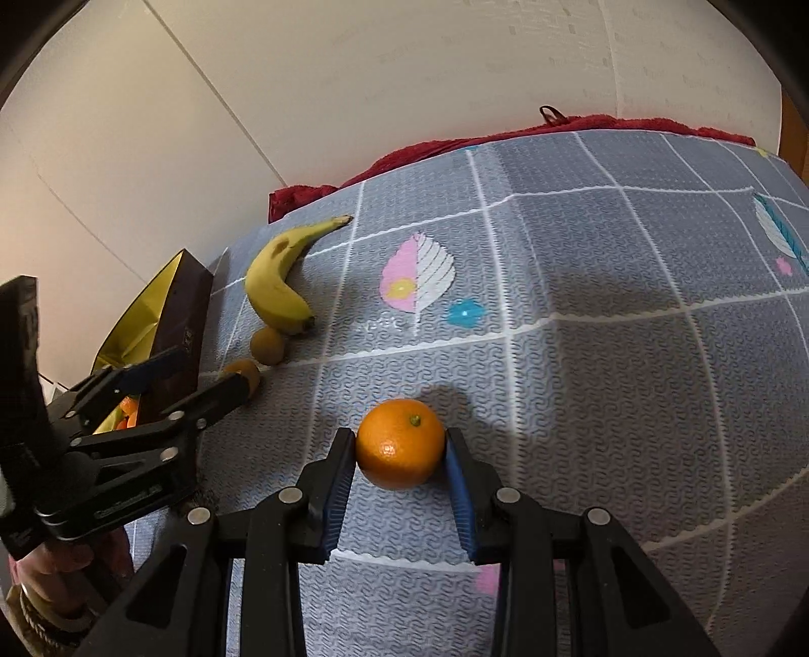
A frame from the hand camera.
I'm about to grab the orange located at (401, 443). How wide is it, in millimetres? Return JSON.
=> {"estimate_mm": 30}
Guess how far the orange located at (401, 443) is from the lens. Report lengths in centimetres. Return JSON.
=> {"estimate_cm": 9.4}
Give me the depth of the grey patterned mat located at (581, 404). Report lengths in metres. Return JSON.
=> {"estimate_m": 0.105}
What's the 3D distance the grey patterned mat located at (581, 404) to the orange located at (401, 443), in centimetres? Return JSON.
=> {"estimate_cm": 7.2}
